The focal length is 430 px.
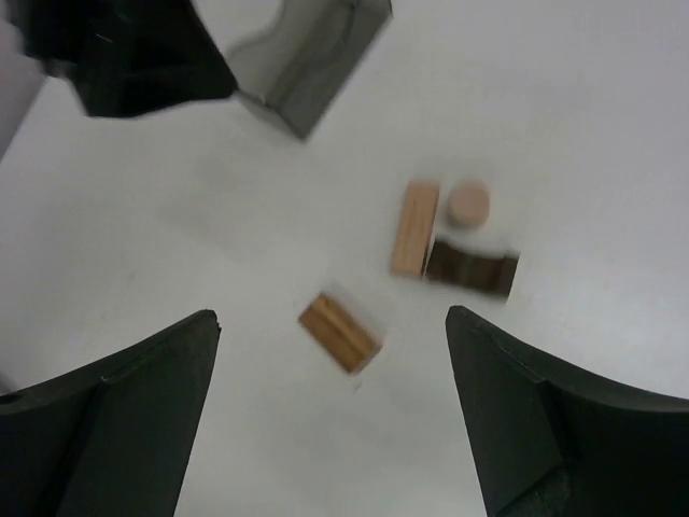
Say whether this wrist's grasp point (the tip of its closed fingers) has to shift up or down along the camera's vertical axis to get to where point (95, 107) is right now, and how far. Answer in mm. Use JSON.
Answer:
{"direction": "up", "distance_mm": 88}

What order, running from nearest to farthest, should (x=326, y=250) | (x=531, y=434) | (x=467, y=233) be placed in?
(x=531, y=434), (x=467, y=233), (x=326, y=250)

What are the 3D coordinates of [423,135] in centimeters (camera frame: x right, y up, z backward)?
(6.9, 11.4, -38.2)

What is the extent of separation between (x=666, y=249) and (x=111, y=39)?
36.2 centimetres

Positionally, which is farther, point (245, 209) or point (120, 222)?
point (120, 222)

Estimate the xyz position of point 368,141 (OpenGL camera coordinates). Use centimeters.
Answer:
(2.1, 11.2, -39.6)

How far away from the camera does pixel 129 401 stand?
3.49 inches

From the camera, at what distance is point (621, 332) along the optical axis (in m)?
0.298

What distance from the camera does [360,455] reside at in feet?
1.072

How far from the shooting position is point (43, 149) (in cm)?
52.4

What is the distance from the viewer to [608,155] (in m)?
0.331

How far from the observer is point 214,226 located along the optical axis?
42.0 centimetres

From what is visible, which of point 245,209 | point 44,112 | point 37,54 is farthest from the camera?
point 44,112

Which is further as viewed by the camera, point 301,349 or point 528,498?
point 301,349

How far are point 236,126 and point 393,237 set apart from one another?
213 millimetres

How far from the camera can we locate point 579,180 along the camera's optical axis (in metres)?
0.333

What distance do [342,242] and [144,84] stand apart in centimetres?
21.3

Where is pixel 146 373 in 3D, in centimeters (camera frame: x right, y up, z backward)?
(-4.5, -2.5, -9.6)

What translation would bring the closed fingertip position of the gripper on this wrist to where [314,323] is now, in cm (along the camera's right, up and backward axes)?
(-1.9, -2.9, -18.2)

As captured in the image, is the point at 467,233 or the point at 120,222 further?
the point at 120,222

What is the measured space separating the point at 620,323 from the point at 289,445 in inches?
10.52

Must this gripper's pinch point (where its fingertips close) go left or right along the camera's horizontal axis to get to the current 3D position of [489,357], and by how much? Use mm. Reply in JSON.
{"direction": "right", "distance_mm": 40}

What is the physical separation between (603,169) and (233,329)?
33.6cm

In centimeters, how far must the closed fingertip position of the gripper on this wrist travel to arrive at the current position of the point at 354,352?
17.5

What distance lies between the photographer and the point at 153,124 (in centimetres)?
48.1

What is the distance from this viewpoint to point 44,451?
0.064m

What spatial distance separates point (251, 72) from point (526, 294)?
35.9 cm
